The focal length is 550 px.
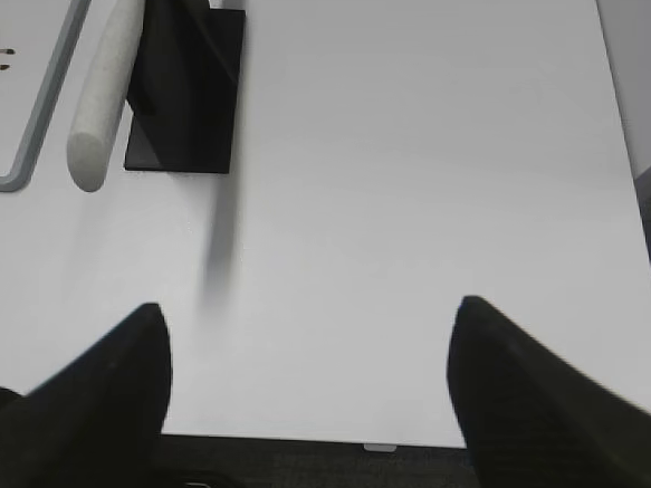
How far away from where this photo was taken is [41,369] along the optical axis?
0.368 metres

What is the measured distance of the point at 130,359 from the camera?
0.315 feet

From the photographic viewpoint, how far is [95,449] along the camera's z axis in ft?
0.265

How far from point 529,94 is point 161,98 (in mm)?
294

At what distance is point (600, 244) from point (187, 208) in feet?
1.010

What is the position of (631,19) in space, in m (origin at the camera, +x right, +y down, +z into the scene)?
(0.252, -0.185, 0.454)

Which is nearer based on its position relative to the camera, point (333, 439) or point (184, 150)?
point (333, 439)

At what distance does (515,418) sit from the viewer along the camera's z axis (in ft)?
0.301

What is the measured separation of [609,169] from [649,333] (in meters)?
0.127

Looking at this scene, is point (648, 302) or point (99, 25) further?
point (99, 25)

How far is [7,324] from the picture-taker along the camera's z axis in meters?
0.377

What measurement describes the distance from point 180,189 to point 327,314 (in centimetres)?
14.8

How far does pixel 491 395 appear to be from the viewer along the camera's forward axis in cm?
10.0

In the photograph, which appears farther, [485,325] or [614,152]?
[614,152]

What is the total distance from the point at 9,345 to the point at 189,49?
0.788 ft

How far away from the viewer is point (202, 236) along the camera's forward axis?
0.403m

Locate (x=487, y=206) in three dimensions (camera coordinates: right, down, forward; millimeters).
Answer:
(123, -29, 418)

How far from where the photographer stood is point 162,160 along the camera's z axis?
406 mm

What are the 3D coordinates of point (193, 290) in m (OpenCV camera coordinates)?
(-0.094, 0.033, 0.389)

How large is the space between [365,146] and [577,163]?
0.166 meters

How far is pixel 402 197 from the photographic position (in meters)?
0.419

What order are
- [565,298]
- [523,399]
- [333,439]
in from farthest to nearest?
1. [565,298]
2. [333,439]
3. [523,399]

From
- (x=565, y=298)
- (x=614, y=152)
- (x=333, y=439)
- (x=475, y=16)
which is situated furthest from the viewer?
(x=475, y=16)
